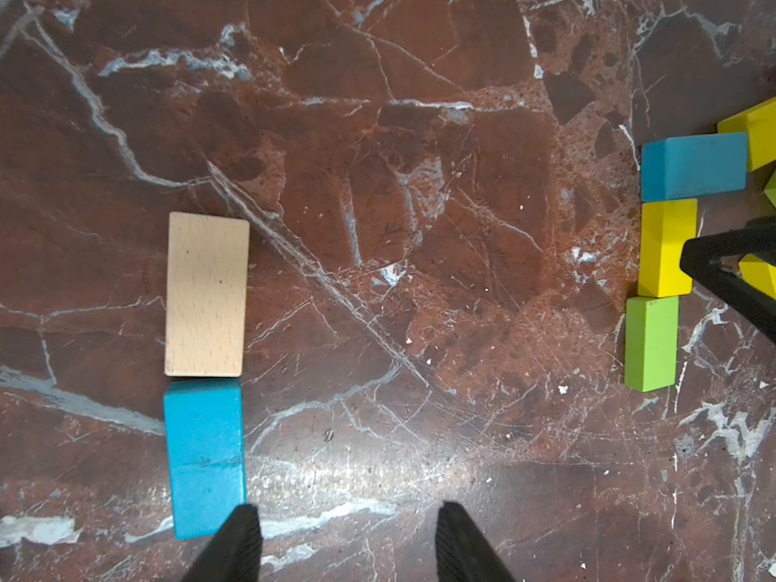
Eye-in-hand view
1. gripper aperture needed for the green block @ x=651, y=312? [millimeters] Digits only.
28
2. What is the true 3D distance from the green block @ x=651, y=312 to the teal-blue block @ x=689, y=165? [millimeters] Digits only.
76
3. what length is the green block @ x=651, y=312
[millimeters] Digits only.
50
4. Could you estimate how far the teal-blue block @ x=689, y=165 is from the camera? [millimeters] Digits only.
206
